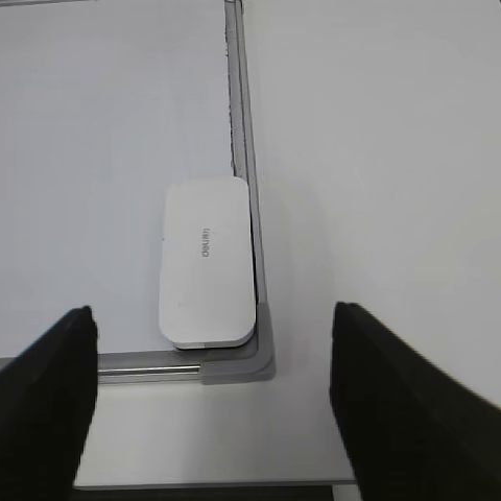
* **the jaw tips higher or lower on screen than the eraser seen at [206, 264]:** lower
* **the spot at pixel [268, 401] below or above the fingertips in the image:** below
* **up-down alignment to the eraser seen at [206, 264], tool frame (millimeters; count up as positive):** -92
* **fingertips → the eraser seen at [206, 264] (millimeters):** 230
